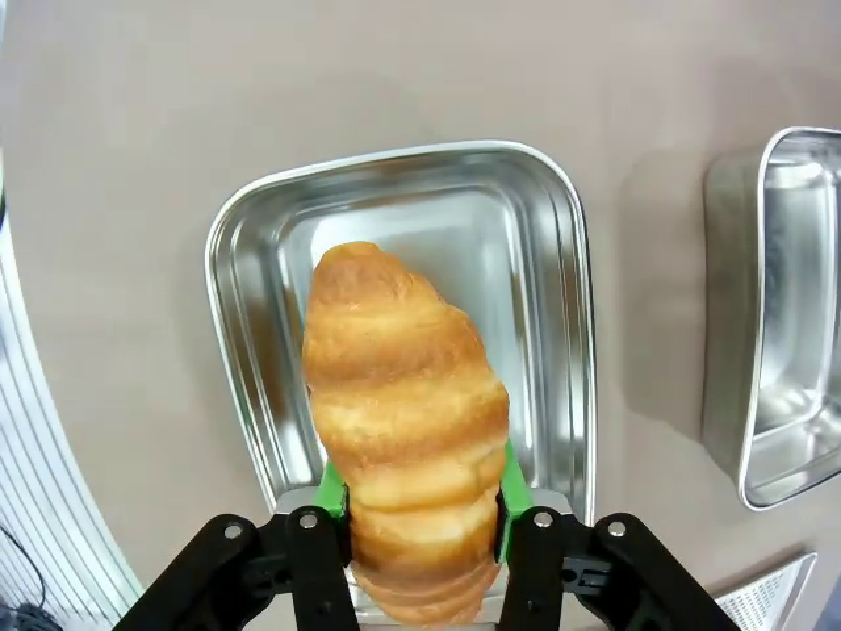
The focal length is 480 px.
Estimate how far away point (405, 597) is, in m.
0.111
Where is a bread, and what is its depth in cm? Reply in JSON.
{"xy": [408, 397], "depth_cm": 10.6}
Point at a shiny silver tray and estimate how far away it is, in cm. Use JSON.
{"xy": [772, 391], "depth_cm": 23.1}
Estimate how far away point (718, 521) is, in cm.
25.2
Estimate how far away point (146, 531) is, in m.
0.239
